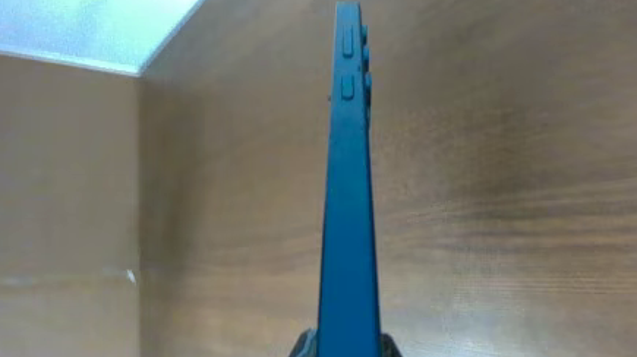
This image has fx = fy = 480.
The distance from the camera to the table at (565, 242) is 11 inches.
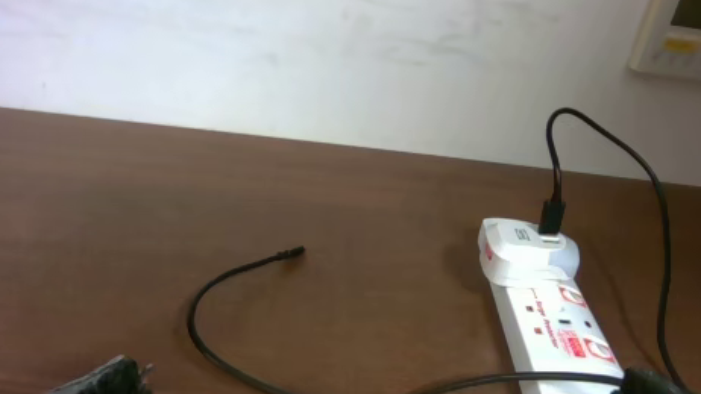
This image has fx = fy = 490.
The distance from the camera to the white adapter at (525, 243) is 14 inches.
